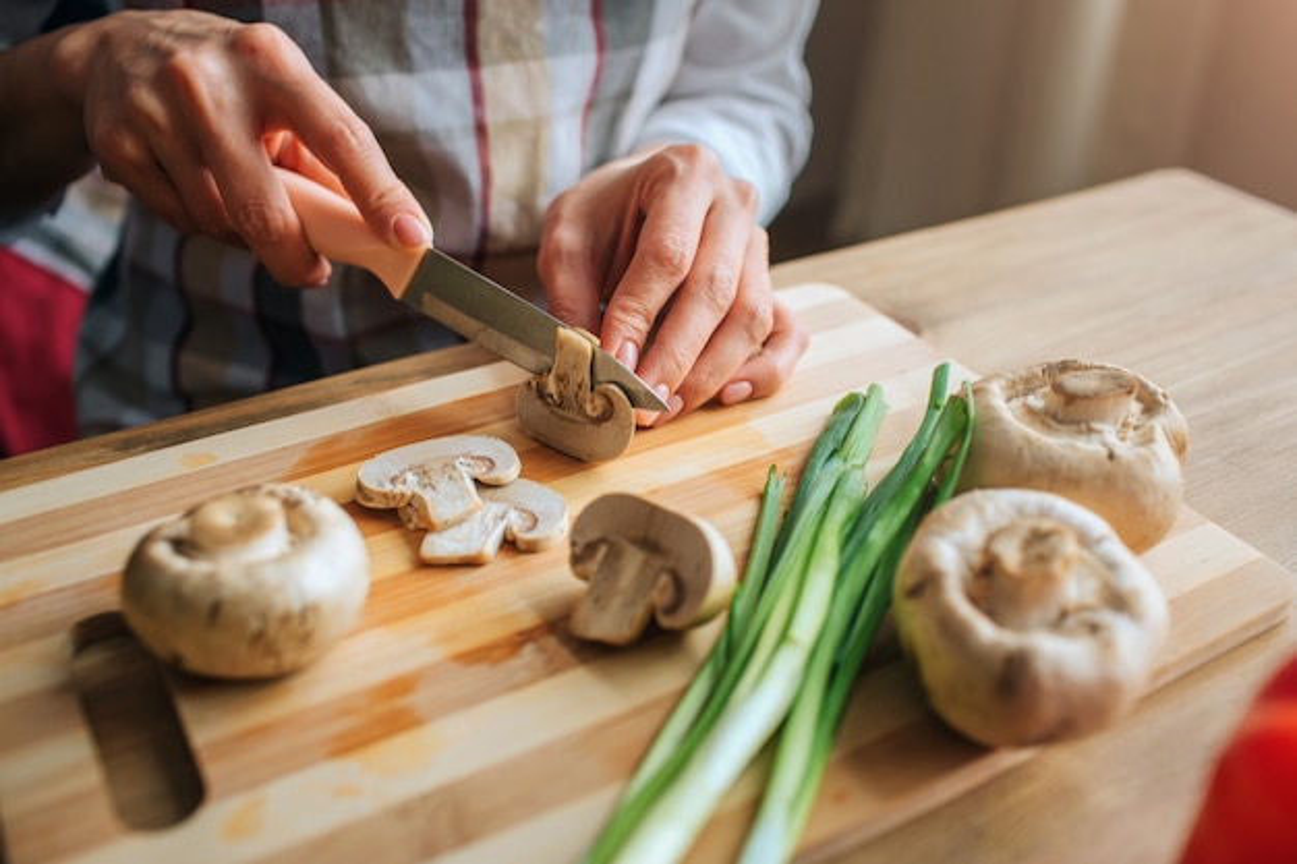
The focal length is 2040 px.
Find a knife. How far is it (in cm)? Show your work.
Position in the image: (450, 289)
Edge pixels: (280, 177), (666, 409)
Span in pixels = sqrt((666 - 280)**2 + (409 - 177)**2) = 450 px
Physical span ~ 17.5 cm
Depth = focal length * physical span / span in pixels = 2040 * 17.5 / 450 = 79.3 cm
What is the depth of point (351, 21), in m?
0.936
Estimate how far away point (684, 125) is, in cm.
105.9
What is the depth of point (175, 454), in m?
0.777
